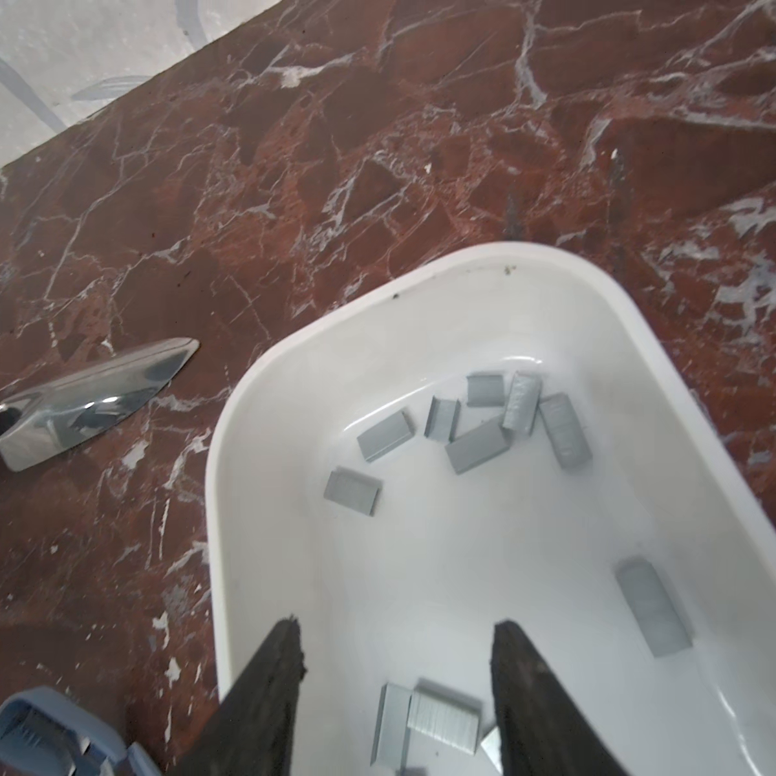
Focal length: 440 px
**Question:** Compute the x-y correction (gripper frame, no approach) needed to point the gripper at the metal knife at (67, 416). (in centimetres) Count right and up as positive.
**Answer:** -21.8, -6.1

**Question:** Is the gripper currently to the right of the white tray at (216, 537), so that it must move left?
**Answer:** Yes

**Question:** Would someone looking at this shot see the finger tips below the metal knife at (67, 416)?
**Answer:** Yes

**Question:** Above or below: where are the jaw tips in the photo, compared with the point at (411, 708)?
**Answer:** Above

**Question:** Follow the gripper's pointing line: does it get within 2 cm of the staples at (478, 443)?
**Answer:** No

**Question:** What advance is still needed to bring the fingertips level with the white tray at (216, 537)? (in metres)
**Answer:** 0.061

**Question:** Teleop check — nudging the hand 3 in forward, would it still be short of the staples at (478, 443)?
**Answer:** Yes

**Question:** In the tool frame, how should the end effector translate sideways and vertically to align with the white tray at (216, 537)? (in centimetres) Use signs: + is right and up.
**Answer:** -6.2, -3.0

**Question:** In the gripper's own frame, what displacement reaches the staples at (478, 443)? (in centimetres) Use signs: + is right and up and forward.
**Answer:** 4.1, -2.1, 10.3

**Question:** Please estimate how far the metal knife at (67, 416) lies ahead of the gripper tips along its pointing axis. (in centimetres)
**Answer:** 20.1

